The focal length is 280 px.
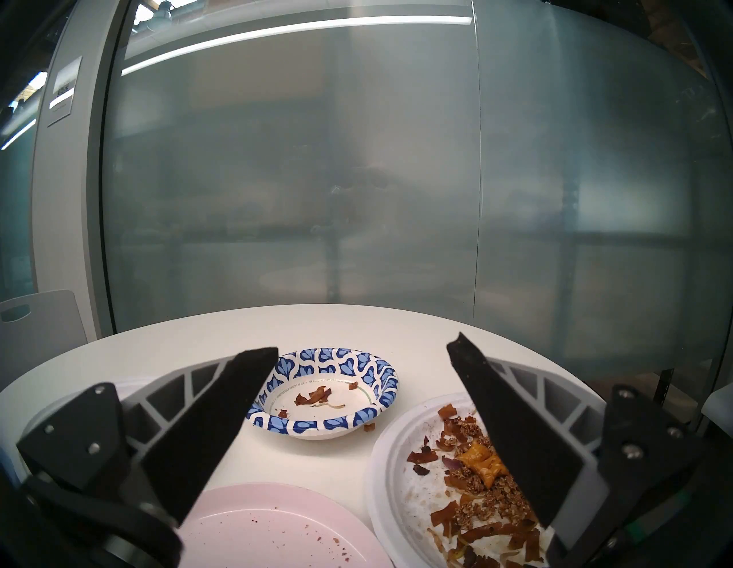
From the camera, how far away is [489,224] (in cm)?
79.7

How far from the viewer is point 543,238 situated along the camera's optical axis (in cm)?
78.7

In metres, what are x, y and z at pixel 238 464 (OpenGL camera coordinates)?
(-0.117, -0.177, -0.238)

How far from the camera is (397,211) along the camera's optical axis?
2.682ft

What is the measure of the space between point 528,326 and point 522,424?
3.017 ft

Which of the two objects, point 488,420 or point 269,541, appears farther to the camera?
point 269,541

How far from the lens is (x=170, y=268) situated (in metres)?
0.928

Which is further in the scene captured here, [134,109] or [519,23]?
[134,109]

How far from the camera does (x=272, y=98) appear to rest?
0.796m

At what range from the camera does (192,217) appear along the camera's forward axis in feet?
2.908

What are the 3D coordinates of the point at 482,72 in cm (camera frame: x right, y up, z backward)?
(34.5, 59.2, -72.0)

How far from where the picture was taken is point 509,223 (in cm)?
79.0

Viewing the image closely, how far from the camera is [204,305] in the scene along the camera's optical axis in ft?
3.087

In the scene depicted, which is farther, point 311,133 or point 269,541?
point 311,133

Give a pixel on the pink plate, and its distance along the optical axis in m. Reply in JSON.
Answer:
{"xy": [277, 527], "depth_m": 0.173}

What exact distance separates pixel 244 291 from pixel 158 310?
0.382 meters

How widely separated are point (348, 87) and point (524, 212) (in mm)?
633

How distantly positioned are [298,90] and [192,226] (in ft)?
1.826
